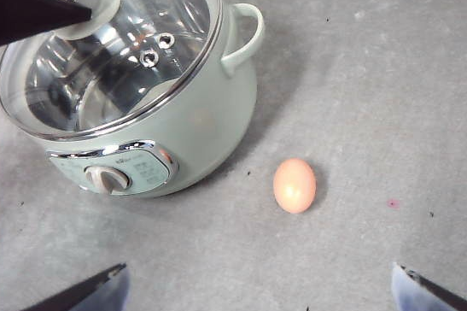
> Robot, how far are your fingertips from the pot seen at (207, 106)?
[a] 25.3 centimeters
[b] 44.3 centimeters
[a]
